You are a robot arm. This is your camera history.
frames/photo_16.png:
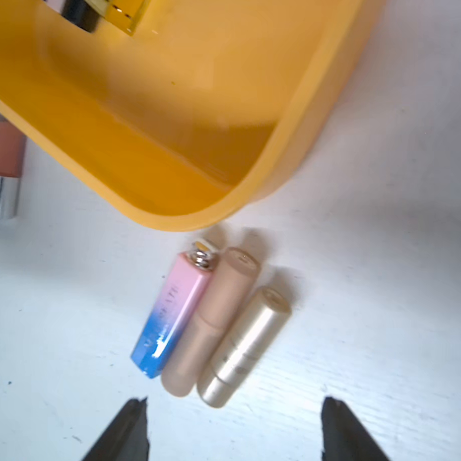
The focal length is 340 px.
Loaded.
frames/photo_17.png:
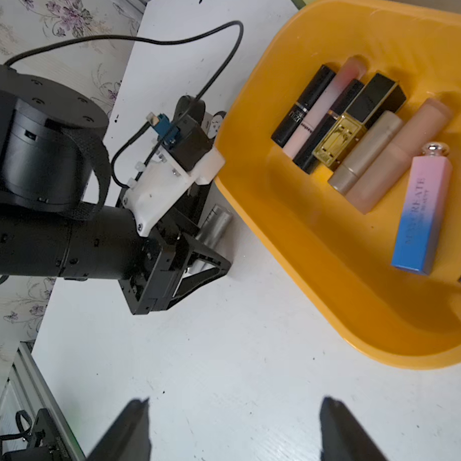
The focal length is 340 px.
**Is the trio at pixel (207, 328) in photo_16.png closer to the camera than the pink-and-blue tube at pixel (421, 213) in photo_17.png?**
yep

